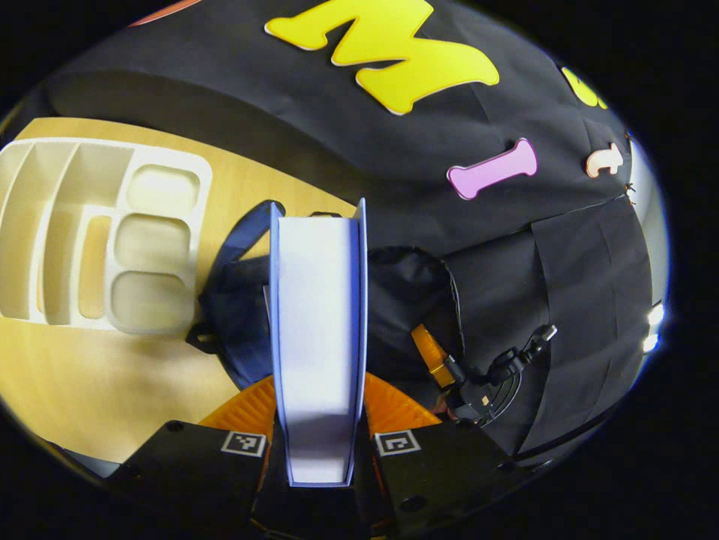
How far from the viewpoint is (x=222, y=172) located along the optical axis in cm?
41.5

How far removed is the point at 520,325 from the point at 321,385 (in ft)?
3.565

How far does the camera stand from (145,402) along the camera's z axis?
0.646 feet

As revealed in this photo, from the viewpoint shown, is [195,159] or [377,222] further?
[377,222]

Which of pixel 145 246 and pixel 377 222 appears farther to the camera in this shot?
pixel 377 222

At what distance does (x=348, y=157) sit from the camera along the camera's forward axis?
508 mm

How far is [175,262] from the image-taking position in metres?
0.193

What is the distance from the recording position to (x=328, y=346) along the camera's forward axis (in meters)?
0.094

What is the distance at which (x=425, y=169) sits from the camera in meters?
0.539

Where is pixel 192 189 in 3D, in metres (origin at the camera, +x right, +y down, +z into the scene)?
(-0.182, -0.105, 0.202)

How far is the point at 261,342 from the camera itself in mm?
379

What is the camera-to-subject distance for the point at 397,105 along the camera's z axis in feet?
1.131

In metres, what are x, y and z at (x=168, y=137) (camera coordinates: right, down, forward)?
(-0.377, -0.322, 0.295)

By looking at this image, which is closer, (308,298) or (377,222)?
(308,298)

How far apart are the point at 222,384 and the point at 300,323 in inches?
14.92

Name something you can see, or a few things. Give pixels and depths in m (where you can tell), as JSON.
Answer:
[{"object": "bookshelf", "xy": [70, 240]}, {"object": "schoolbag", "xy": [234, 301], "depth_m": 0.355}, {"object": "wooden table", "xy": [92, 375]}]

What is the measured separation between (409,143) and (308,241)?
19.18 inches

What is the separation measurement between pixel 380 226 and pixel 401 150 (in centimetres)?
33.9
